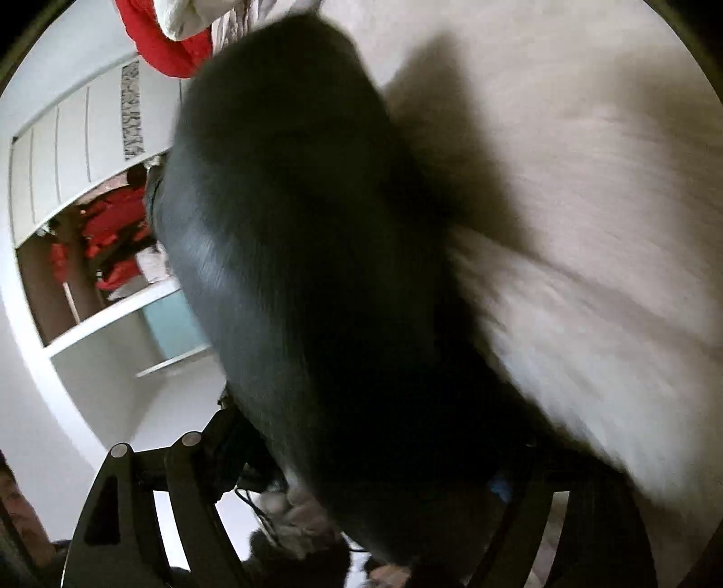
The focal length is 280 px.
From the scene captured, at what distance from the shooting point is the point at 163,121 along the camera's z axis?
115.9 centimetres

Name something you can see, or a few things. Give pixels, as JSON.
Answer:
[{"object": "open wardrobe", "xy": [104, 235]}]

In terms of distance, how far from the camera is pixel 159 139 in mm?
1195

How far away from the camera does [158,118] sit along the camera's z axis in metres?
1.14

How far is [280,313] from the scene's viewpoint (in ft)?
0.20

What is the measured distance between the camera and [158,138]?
1189 mm
